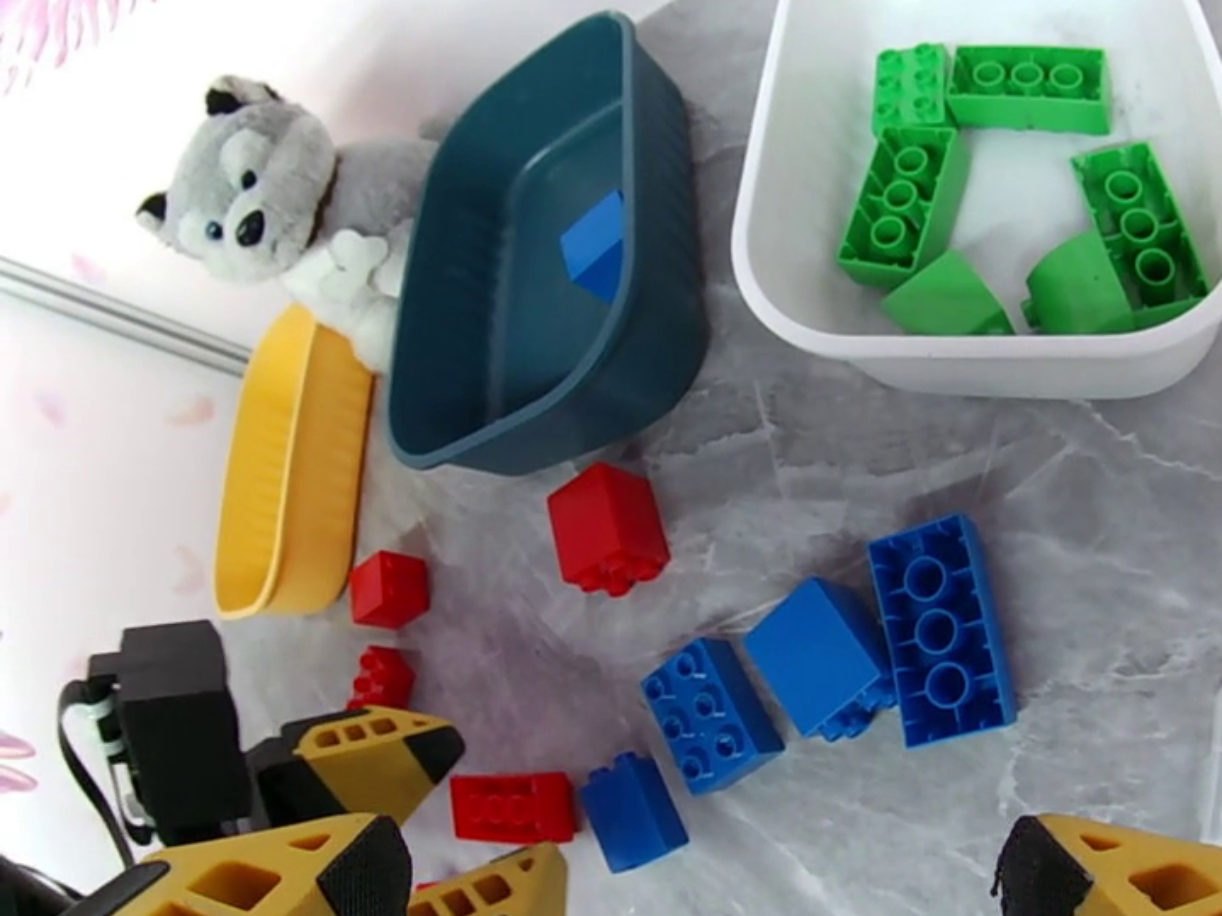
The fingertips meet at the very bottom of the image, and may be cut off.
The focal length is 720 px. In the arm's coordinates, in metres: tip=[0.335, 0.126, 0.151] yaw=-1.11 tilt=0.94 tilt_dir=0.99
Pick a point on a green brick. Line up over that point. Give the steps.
Green brick: pixel (1012, 89)
Going straight down, the gripper lands at: (969, 774)
Error right in the image ≈ 0.062 m
Error up in the image ≈ 0.236 m
Image right, in the arm's axes = (cos(yaw), sin(yaw)) = (cos(-1.11), sin(-1.11)) = (0.445, -0.896)
Image up, in the arm's axes = (-sin(yaw), cos(yaw)) = (0.896, 0.445)
Move = error right · image right + error up · image up = 0.062 · (0.445, -0.896) + 0.236 · (0.896, 0.445) = (0.239, 0.049) m
New position = tip + move = (0.335, 0.126) + (0.239, 0.049) = (0.574, 0.175) m
Distance to move = √(0.239² + 0.049²) = 0.244 m
Already lined up (within 0.02 m)? 0.244 ≥ 0.02, so no
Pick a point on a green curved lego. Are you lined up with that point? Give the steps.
Green curved lego: pixel (945, 299)
Going straight down, the gripper lands at: (969, 774)
Error right in the image ≈ 0.017 m (as if seen from straight overhead; perspective puts the point's pixel left of the landing spot)
Error up in the image ≈ 0.141 m
Image right, in the arm's axes = (cos(yaw), sin(yaw)) = (cos(-1.11), sin(-1.11)) = (0.445, -0.896)
Image up, in the arm's axes = (-sin(yaw), cos(yaw)) = (0.896, 0.445)
Move = error right · image right + error up · image up = 0.017 · (0.445, -0.896) + 0.141 · (0.896, 0.445) = (0.134, 0.048) m
New position = tip + move = (0.335, 0.126) + (0.134, 0.048) = (0.469, 0.174) m
Distance to move = √(0.134² + 0.048²) = 0.142 m
Lined up (within 0.02 m)? 0.142 ≥ 0.02, so no
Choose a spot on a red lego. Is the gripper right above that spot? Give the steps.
Red lego: pixel (605, 519)
Going straight down, the gripper lands at: (969, 774)
Error right in the image ≈ -0.121 m
Error up in the image ≈ 0.096 m
Image right, in the arm's axes = (cos(yaw), sin(yaw)) = (cos(-1.11), sin(-1.11)) = (0.445, -0.896)
Image up, in the arm's axes = (-sin(yaw), cos(yaw)) = (0.896, 0.445)
Move = error right · image right + error up · image up = -0.121 · (0.445, -0.896) + 0.096 · (0.896, 0.445) = (0.032, 0.151) m
New position = tip + move = (0.335, 0.126) + (0.032, 0.151) = (0.367, 0.277) m
Distance to move = √(0.032² + 0.151²) = 0.154 m
Lined up (within 0.02 m)? 0.154 ≥ 0.02, so no
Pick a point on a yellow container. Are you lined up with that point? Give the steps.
Yellow container: pixel (294, 464)
Going straight down, the gripper lands at: (969, 774)
Error right in the image ≈ -0.373 m
Error up in the image ≈ 0.168 m
Image right, in the arm's axes = (cos(yaw), sin(yaw)) = (cos(-1.11), sin(-1.11)) = (0.445, -0.896)
Image up, in the arm's axes = (-sin(yaw), cos(yaw)) = (0.896, 0.445)
Move = error right · image right + error up · image up = -0.373 · (0.445, -0.896) + 0.168 · (0.896, 0.445) = (-0.015, 0.409) m
New position = tip + move = (0.335, 0.126) + (-0.015, 0.409) = (0.320, 0.535) m
Distance to move = √((-0.015)² + 0.409²) = 0.409 m
Lined up (within 0.02 m)? 0.409 ≥ 0.02, so no
